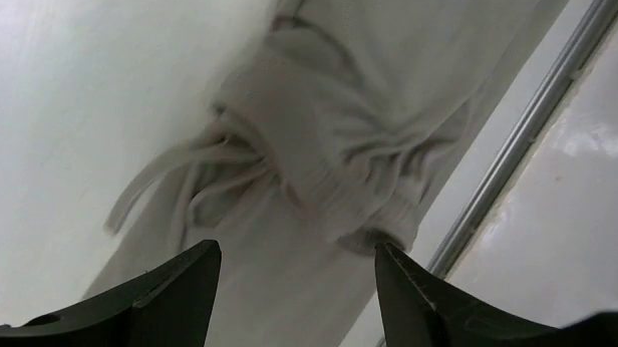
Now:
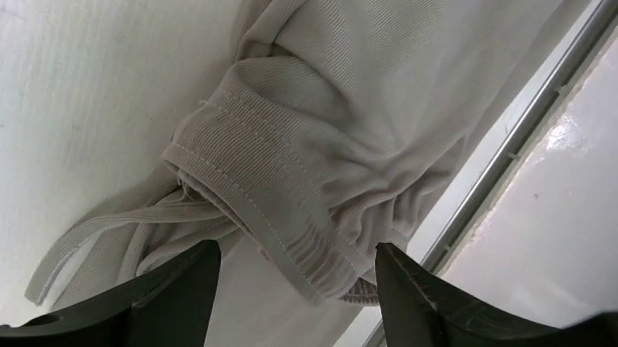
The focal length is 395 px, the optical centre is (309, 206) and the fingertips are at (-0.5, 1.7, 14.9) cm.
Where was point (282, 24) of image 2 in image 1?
[299, 1]
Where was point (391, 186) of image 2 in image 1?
[398, 141]
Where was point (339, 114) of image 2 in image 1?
[347, 75]
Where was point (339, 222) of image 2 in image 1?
[349, 163]
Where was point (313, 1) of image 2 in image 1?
out of view
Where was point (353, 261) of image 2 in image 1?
[362, 198]
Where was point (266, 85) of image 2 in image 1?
[289, 50]
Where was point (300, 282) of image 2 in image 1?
[318, 209]
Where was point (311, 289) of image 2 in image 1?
[325, 215]
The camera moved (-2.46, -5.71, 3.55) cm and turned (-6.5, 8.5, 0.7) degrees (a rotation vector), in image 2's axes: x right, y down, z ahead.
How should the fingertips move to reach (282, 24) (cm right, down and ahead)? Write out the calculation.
Match in image 1: (299, 1)
Lens distortion: small
Corrected for the turn = (299, 1) rotated by (6.5, -8.5, -0.7) degrees = (234, -63)
Parallax in y = -63 - 24 = -87 px
Pixels from centre = -63 - 206 = -269 px
Depth = (focal length × move down - pixels from centre × move ahead) / parallax = (395 × (-5.71) - (-269) × 3.55) / (-87) = (-2255.45 - (-954.95)) / (-87) = -1300.5 / (-87) = 14.9 cm
Right of the camera = (x - centre x) × depth / focal length = (282 - 309) × 14.9 / 395 = -1.0 cm
Down from the camera = (y - centre y) × depth / focal length = (24 - 206) × 14.9 / 395 = -6.9 cm
From the fingertips = (right, down, depth) - fingertips = (-1.0, -6.9, 14.9) - (-0.5, 1.7, 14.9) = (-0.5, -8.6, 0.0) cm
Between the fingers? no
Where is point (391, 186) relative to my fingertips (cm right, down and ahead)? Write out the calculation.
Match in image 1: (398, 141)
Lens distortion: small
Corrected for the turn = (398, 141) rotated by (6.5, -8.5, -0.7) degrees = (338, 95)
Parallax in y = 95 - 186 = -91 px
Pixels from centre = 95 - 206 = -111 px
Depth = (focal length × move down - pixels from centre × move ahead) / parallax = (395 × (-5.71) - (-111) × 3.55) / (-91) = (-2255.45 - (-394.05)) / (-91) = -1861.4 / (-91) = 20.5 cm
Right of the camera = (x - centre x) × depth / focal length = (391 - 309) × 20.5 / 395 = 4.3 cm
Down from the camera = (y - centre y) × depth / focal length = (186 - 206) × 20.5 / 395 = -1.0 cm
From the fingertips = (right, down, depth) - fingertips = (4.3, -1.0, 20.5) - (-0.5, 1.7, 14.9) = (4.8, -2.7, 5.6) cm
Between the fingers? no
